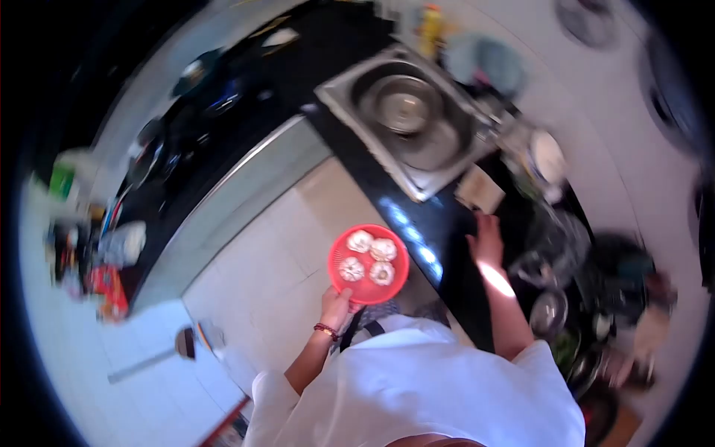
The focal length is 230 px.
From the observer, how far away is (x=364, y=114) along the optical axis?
750mm

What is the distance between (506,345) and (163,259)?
137.4 centimetres

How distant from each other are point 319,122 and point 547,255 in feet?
2.824

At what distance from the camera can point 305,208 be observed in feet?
4.719

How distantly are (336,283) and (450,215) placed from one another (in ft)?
1.239

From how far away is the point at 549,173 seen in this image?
466 mm

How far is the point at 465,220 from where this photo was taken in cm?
63.7

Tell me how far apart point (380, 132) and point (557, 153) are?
0.590 meters

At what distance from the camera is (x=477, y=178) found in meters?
0.616

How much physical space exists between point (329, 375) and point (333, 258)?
272 millimetres

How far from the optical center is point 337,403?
8.48 inches

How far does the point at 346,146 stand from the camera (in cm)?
66.5

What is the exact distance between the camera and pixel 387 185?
0.655m

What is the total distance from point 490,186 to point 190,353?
6.802ft

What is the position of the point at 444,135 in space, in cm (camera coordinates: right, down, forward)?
(28.2, -37.3, 76.4)

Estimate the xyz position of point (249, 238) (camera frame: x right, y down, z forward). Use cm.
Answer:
(-84.7, 2.5, 146.1)

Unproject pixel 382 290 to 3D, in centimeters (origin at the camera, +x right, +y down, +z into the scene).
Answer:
(3.2, 13.0, 53.0)

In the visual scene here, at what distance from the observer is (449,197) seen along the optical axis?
639 millimetres
